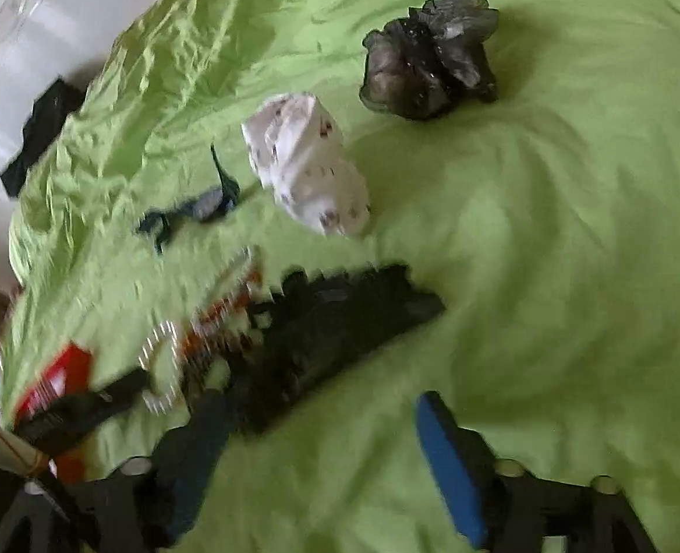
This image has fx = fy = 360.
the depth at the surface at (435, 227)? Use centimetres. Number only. 16.4
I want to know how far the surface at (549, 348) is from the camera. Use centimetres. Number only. 11.1
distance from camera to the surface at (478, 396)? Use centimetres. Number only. 11.8
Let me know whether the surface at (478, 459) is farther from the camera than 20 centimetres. no
